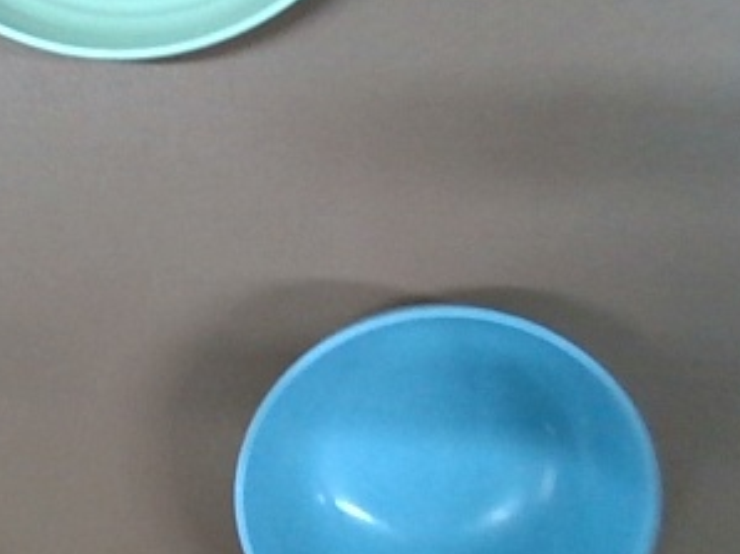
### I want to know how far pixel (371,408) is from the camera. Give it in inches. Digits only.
14.0

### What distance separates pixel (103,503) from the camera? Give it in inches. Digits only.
14.7

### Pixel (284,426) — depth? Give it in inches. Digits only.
13.3

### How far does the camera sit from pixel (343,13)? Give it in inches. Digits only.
13.2

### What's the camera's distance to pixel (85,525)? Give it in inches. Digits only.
14.7

